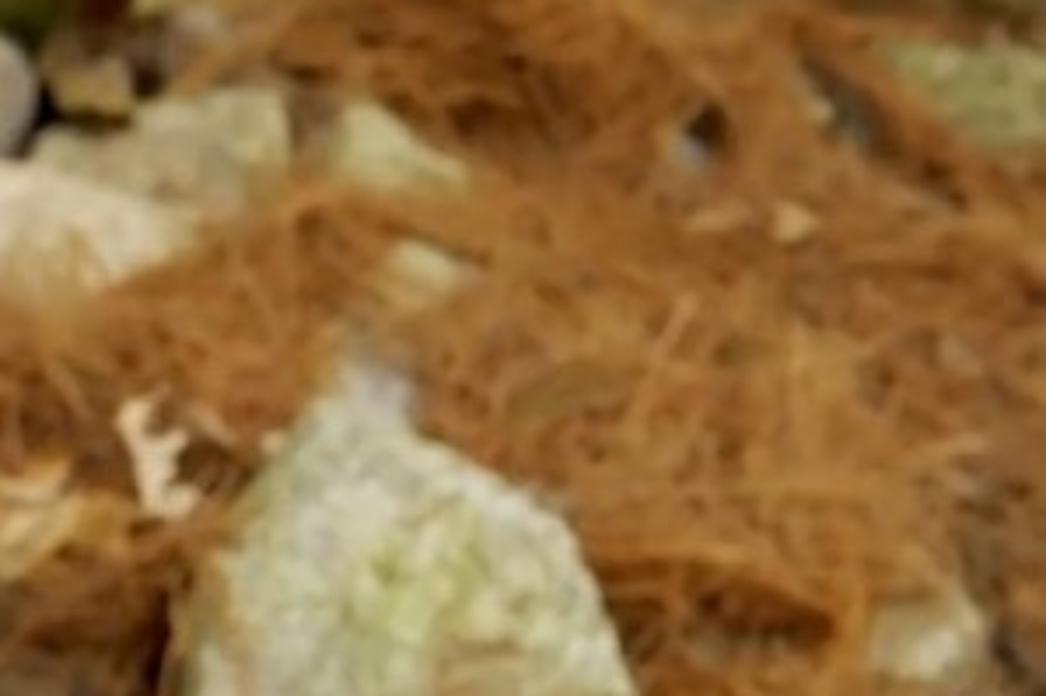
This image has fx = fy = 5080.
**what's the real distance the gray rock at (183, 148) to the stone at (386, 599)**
0.55 metres.

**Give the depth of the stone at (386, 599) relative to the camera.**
1.50 metres.

